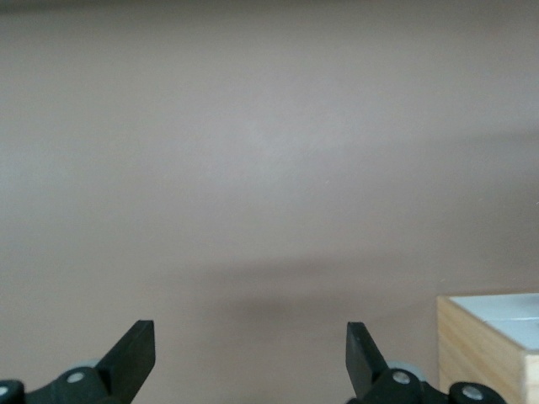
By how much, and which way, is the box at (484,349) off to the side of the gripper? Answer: right by 28.7 cm
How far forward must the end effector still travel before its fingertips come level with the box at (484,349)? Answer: 24.6 cm
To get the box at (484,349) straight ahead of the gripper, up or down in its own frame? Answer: down
